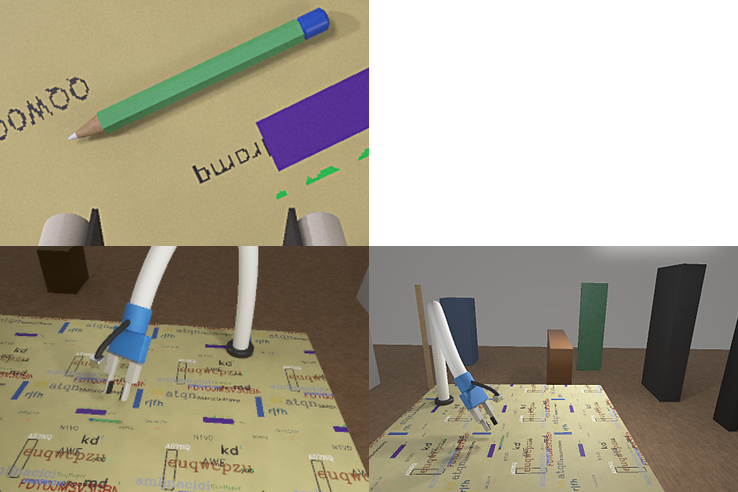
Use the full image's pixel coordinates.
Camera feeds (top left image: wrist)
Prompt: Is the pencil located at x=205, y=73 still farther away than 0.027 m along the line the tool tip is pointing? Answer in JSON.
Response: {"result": true}

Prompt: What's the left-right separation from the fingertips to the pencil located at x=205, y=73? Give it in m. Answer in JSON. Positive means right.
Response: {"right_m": 0.004}

